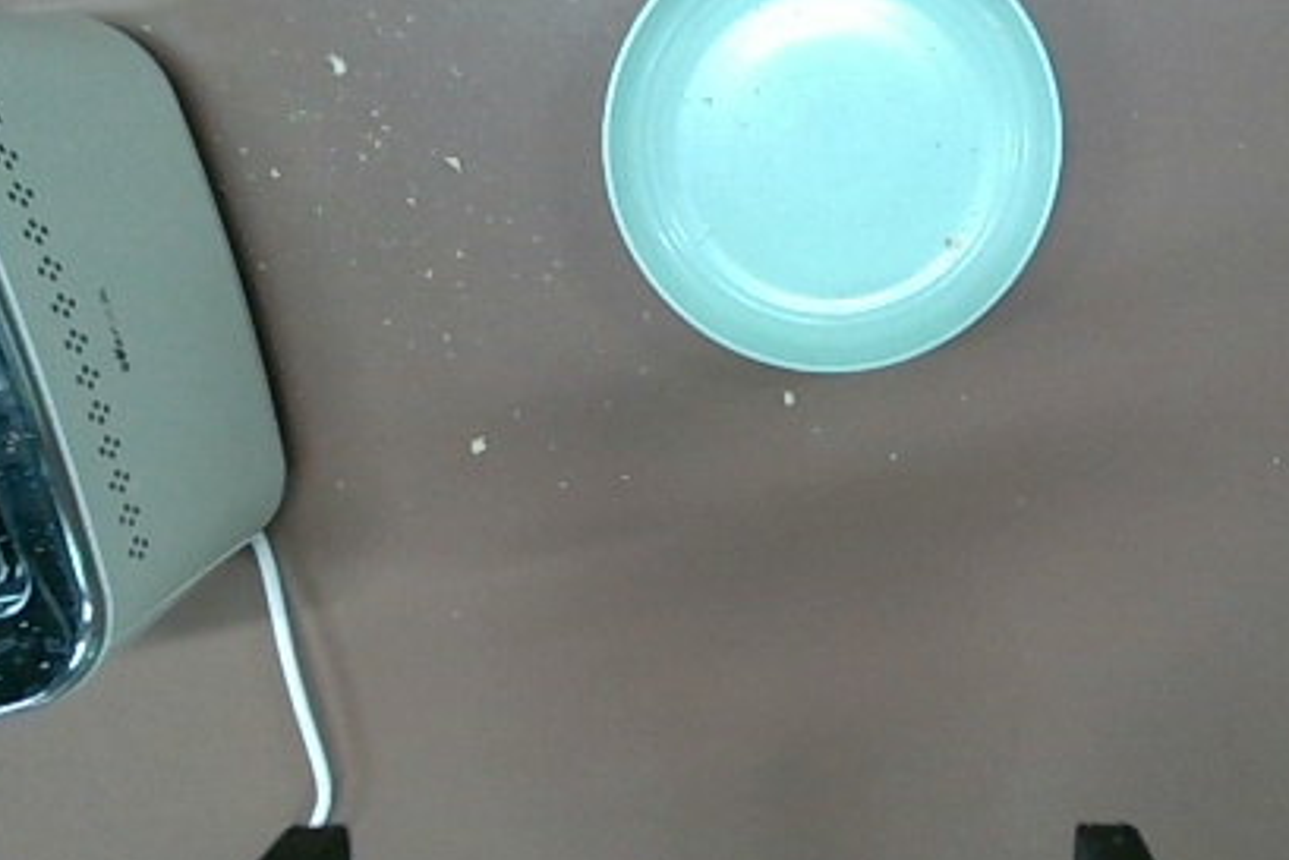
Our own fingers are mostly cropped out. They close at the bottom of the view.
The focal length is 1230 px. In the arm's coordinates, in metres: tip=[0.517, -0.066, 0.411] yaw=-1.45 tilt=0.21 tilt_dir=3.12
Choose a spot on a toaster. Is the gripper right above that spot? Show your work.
Toaster: at (33, 436)
Going straight down, the gripper lands at: (797, 264)
Error right in the picture ≈ -0.250 m
Error up in the picture ≈ -0.019 m
Picture right, in the arm's axes = (cos(yaw), sin(yaw)) = (cos(-1.45), sin(-1.45)) = (0.121, -0.993)
Picture up, in the arm's axes = (-sin(yaw), cos(yaw)) = (0.993, 0.121)
Move = error right · picture right + error up · picture up = -0.250 · (0.121, -0.993) + (-0.019) · (0.993, 0.121) = (-0.049, 0.246) m
Goal = tip + move = (0.517, -0.066) + (-0.049, 0.246) = (0.468, 0.180) m
Length of the move = √((-0.049)² + 0.246²) = 0.251 m
Lined up (within 0.02 m)? 0.251 ≥ 0.02, so no
